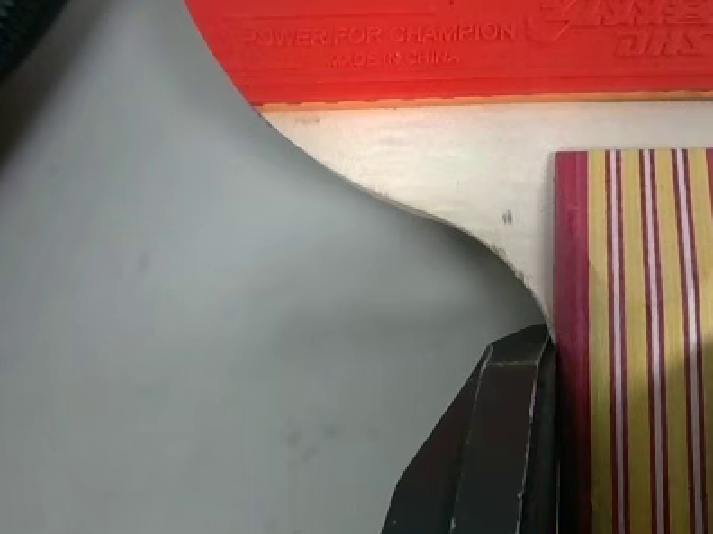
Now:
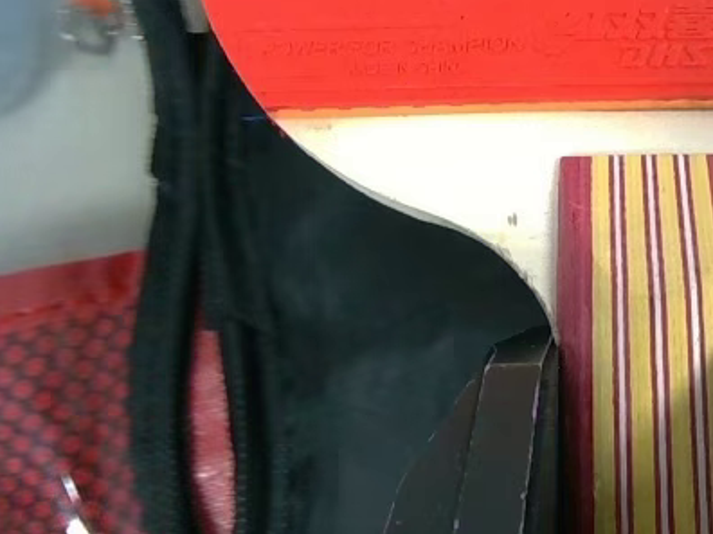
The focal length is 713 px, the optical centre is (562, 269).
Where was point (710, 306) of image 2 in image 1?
moved
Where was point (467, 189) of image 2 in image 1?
moved
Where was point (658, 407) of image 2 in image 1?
moved
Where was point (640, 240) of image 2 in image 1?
moved
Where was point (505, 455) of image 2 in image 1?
on the gripper
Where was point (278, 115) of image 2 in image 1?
moved
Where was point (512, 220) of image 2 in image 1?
moved
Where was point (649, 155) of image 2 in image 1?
moved
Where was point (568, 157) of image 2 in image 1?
moved
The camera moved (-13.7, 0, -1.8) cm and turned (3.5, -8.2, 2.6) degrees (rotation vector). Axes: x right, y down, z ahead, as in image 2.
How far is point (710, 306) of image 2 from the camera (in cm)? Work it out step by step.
In image 1: it moved, so can't triangulate
Depth ~ 8.6 cm
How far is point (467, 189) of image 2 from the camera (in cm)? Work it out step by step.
In image 1: it moved, so can't triangulate
Depth ~ 9.9 cm
